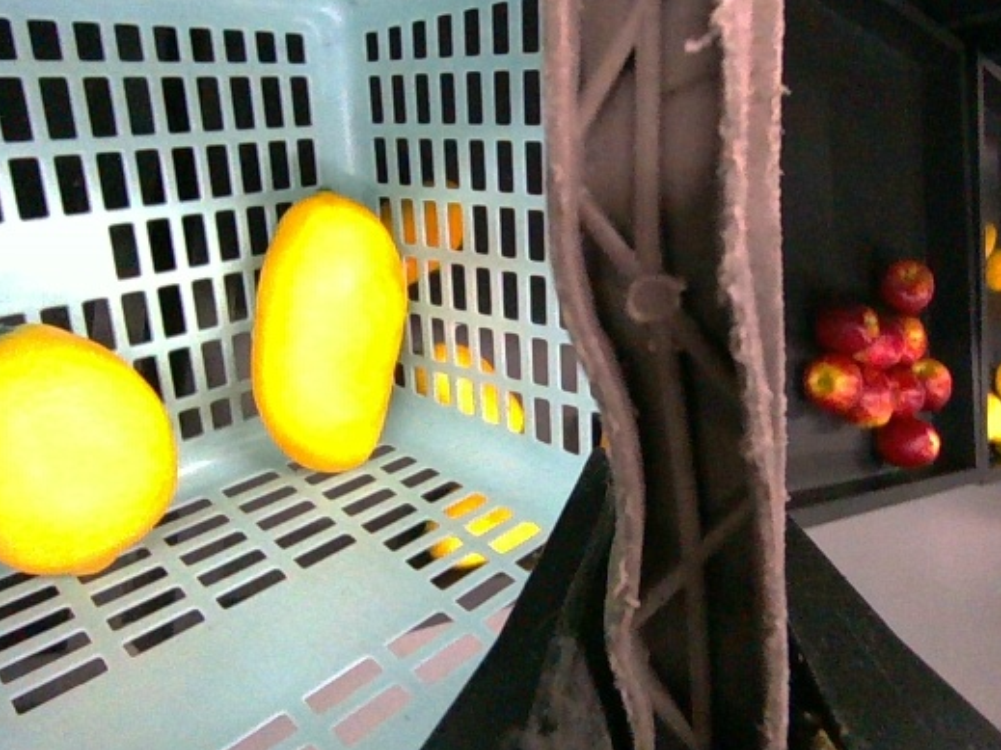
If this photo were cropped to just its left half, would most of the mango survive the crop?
yes
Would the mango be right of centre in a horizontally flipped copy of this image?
yes
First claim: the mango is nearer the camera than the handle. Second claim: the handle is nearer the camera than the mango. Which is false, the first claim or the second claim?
the first claim
